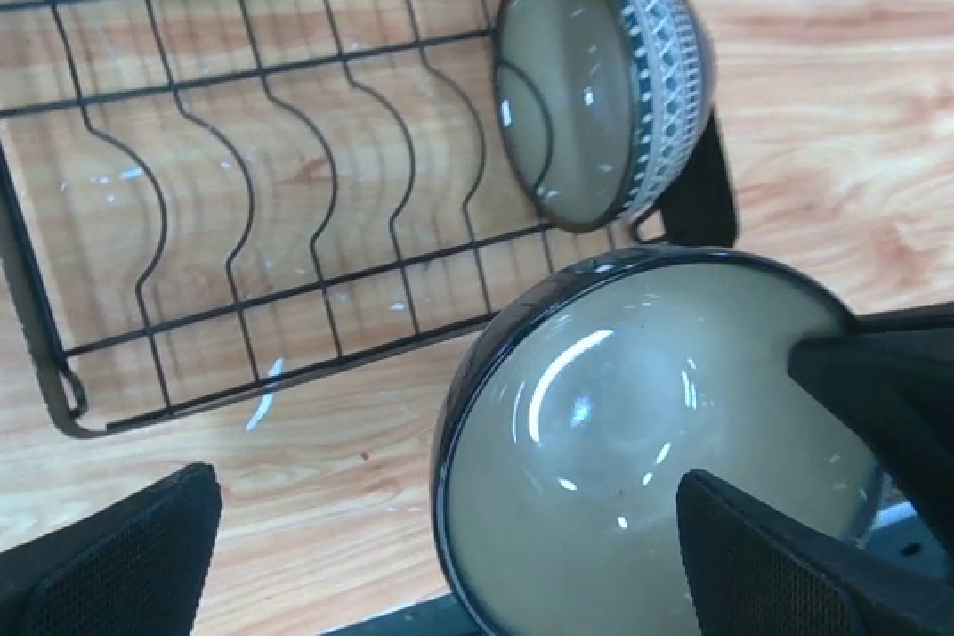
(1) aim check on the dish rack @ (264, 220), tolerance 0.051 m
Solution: no
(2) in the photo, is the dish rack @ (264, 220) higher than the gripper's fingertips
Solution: Yes.
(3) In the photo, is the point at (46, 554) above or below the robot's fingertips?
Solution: In the photo, the point at (46, 554) is below the robot's fingertips.
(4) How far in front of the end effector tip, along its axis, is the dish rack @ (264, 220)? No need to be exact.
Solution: 19 cm or so.
